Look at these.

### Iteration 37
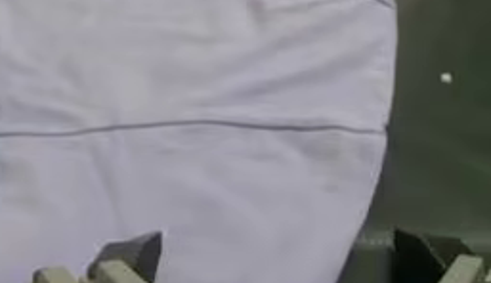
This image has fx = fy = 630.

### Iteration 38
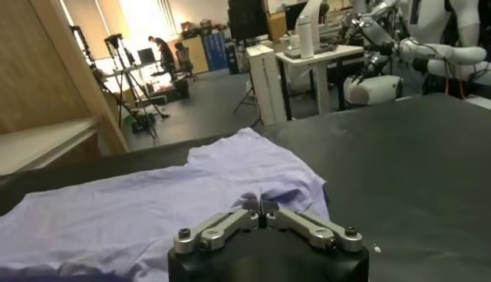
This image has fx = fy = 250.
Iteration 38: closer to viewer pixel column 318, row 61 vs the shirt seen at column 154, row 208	the shirt seen at column 154, row 208
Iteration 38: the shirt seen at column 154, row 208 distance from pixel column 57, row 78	1.363 m

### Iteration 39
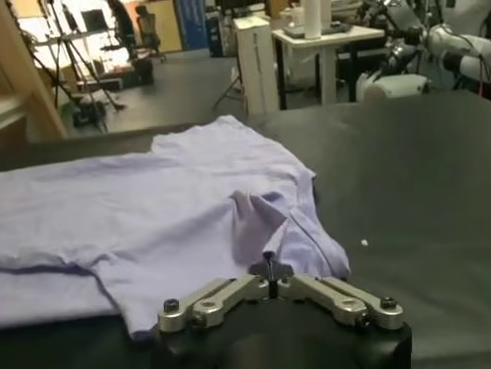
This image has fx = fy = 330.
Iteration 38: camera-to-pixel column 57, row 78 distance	1.334 m

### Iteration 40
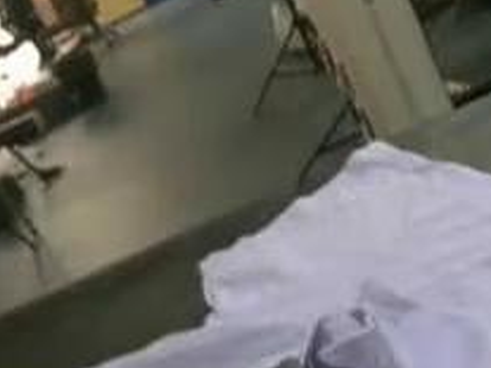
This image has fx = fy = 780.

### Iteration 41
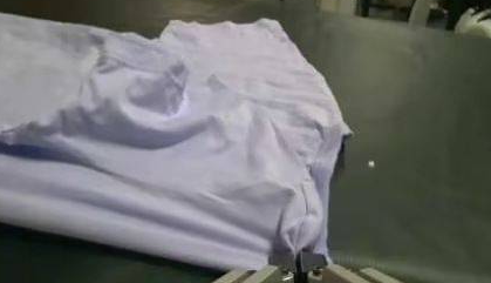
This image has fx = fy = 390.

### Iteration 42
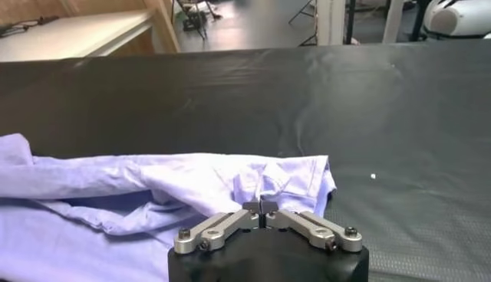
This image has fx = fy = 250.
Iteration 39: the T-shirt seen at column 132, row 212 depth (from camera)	0.378 m
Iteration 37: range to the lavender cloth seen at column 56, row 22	0.346 m
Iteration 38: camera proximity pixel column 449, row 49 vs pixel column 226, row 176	pixel column 226, row 176
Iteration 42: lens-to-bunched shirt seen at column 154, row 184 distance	0.269 m
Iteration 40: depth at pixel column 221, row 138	3.369 m
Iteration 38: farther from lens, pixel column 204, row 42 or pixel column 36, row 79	pixel column 204, row 42
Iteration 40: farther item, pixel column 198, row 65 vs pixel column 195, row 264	pixel column 198, row 65
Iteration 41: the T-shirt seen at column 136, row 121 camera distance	0.267 m
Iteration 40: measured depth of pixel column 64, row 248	3.166 m
